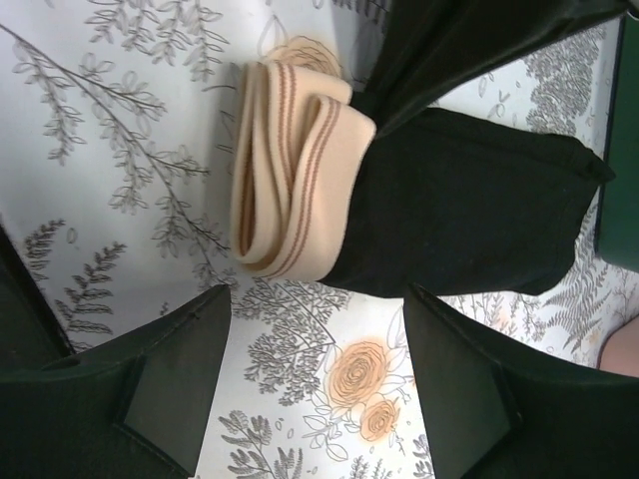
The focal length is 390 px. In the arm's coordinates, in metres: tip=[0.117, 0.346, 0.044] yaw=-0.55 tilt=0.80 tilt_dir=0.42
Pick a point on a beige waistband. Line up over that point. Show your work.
Beige waistband: at (303, 140)
Spot straight below the gripper: (307, 288)
Error right in the image ~ -0.004 m
Error up in the image ~ 0.057 m
Image right, in the arm's axes = (cos(yaw), sin(yaw)) = (cos(-0.55), sin(-0.55)) = (0.853, -0.523)
Image up, in the arm's axes = (-sin(yaw), cos(yaw)) = (0.523, 0.853)
Move = error right * image right + error up * image up = -0.004 * (0.853, -0.523) + 0.057 * (0.523, 0.853) = (0.026, 0.051) m
Target = tip + move = (0.117, 0.346) + (0.026, 0.051) = (0.143, 0.397) m
Distance to move = sqrt(0.026**2 + 0.051**2) = 0.057 m
Already lined up (within 0.02 m)? 0.057 >= 0.02, so no
